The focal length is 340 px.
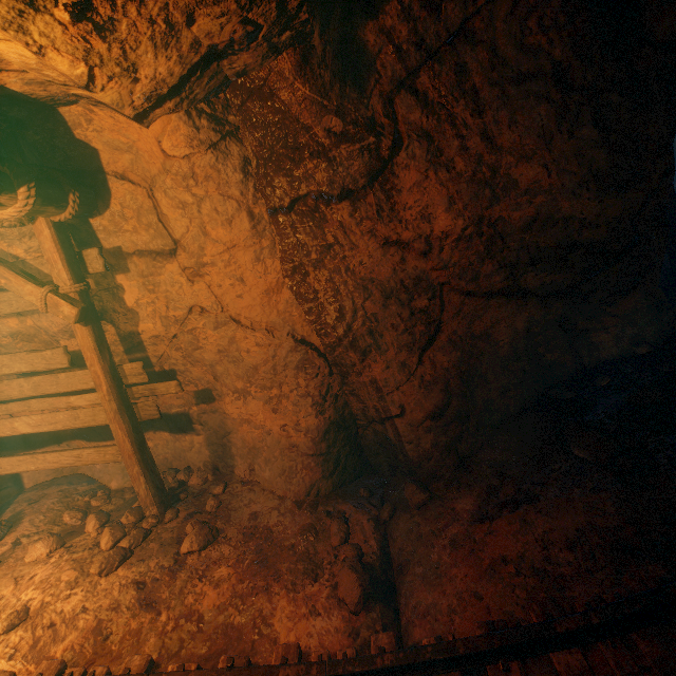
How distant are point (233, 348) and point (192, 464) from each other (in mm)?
2131

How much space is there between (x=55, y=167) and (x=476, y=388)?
499cm

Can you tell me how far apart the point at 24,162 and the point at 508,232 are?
4598 mm

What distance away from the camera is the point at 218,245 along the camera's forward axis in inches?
143

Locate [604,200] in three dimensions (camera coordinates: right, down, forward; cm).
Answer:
(254, -131, 322)

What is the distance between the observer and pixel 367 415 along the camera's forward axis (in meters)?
4.22

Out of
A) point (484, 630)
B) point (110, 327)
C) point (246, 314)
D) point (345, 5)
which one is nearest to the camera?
point (484, 630)

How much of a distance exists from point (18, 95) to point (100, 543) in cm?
440

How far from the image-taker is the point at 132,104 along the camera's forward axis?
2562mm

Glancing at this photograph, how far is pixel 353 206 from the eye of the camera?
11.0 ft

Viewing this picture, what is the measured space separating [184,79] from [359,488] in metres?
4.41

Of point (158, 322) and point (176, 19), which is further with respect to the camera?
point (158, 322)

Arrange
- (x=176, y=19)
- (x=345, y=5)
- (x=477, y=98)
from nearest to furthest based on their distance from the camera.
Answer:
1. (x=176, y=19)
2. (x=345, y=5)
3. (x=477, y=98)

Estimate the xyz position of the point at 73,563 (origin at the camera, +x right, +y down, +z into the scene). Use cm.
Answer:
(-293, 249, 374)

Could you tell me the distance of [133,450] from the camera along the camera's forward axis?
12.9 feet

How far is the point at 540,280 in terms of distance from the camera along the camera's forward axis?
375 cm

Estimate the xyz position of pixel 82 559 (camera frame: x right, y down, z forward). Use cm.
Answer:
(-284, 247, 377)

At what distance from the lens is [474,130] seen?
3.14m

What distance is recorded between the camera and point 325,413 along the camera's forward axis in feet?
13.5

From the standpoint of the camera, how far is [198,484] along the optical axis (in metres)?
4.82

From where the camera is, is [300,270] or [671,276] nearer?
[300,270]

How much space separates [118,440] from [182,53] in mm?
3782
